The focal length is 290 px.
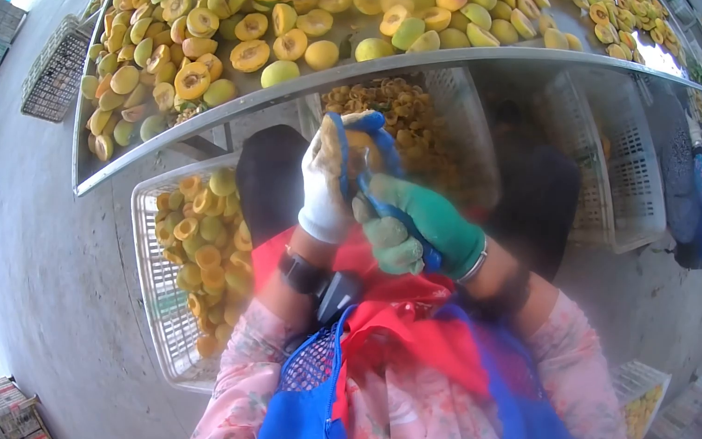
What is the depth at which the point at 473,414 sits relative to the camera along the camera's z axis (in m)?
0.156

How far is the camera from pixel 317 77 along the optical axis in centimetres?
35.2

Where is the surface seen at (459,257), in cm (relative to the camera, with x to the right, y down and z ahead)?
(10.8, 3.7, 26.8)

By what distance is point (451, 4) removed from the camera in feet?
1.143

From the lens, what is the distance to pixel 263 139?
0.397 metres

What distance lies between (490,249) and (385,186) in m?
0.128

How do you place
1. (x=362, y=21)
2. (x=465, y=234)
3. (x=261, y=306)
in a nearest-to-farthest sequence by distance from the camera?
(x=465, y=234), (x=261, y=306), (x=362, y=21)

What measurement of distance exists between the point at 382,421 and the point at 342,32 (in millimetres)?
542

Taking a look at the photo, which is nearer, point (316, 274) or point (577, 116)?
point (316, 274)

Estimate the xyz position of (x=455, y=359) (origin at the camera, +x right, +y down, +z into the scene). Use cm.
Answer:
(8.7, 11.2, 20.1)

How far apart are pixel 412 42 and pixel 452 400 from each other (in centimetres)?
43.7

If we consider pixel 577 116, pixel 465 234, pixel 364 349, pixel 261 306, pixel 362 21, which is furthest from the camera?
pixel 577 116

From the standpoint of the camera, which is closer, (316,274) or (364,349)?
(364,349)

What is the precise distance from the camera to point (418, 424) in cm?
15.3

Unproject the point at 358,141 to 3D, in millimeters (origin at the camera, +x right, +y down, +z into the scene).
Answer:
(8, -79, 281)

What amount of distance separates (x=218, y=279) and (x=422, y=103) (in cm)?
69.9

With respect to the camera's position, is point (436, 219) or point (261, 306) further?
point (261, 306)

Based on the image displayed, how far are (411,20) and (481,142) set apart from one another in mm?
288

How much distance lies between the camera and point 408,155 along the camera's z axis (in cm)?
63.7

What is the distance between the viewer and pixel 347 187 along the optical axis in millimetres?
286

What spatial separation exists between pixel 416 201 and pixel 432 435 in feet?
0.641

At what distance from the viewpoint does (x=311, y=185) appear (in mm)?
294

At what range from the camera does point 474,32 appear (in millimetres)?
349
